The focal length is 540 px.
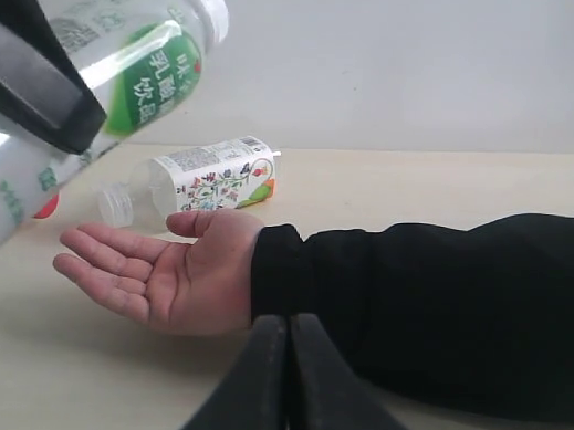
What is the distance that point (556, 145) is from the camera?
27.02 inches

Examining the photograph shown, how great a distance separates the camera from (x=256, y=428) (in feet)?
0.25

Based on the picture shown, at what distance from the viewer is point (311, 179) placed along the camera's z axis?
2.041 ft

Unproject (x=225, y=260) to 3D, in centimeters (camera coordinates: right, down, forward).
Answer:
(-3.8, 2.7, 33.0)

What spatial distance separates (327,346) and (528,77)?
2.064 feet

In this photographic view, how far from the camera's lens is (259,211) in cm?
55.4

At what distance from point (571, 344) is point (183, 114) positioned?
20.45 inches

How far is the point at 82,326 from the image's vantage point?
40.3cm

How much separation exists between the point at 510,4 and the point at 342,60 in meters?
0.19

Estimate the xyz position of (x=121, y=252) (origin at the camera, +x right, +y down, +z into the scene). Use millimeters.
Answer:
(-111, 25, 365)

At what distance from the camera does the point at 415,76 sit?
25.26 inches

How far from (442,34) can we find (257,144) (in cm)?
25.3

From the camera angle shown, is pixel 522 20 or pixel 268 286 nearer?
pixel 268 286

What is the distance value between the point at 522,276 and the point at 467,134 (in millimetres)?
434

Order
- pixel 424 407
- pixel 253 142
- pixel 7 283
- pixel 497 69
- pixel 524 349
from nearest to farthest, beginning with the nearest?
pixel 524 349
pixel 424 407
pixel 7 283
pixel 253 142
pixel 497 69

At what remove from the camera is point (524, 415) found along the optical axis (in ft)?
1.01

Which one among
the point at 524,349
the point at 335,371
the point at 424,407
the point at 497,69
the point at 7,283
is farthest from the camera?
the point at 497,69

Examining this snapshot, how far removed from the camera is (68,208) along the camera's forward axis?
55.1 cm

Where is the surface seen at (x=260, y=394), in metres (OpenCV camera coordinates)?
(-0.004, 0.027, 0.084)

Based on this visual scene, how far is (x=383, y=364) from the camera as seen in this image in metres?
0.31

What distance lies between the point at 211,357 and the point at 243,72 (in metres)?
0.38

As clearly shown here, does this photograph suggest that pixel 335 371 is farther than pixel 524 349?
No

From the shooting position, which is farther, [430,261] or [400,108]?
[400,108]
